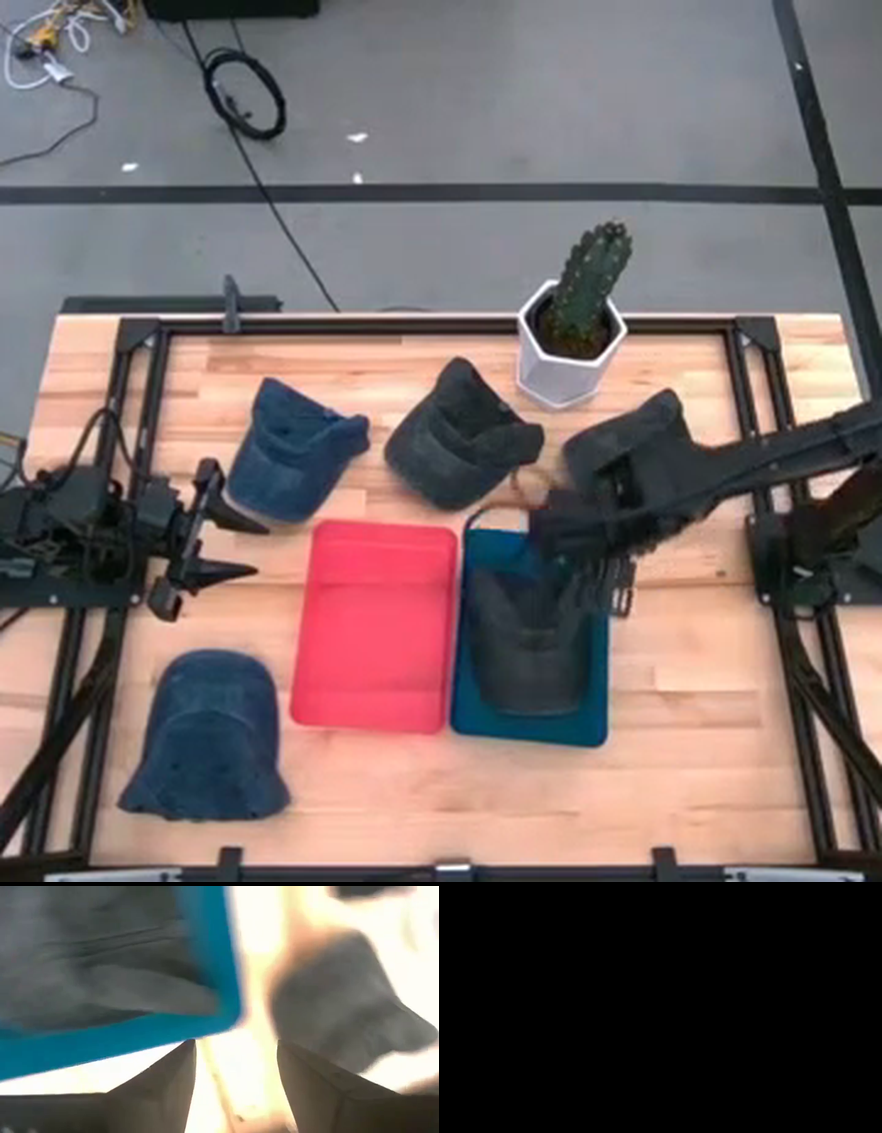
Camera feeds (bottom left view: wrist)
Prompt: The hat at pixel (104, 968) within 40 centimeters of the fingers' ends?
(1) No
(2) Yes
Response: 2

